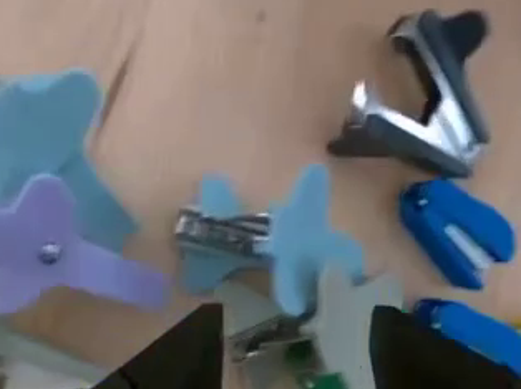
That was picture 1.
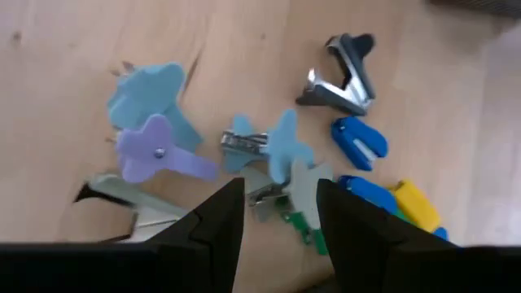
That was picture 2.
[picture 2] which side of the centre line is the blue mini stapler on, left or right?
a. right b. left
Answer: a
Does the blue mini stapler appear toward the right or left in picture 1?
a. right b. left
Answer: a
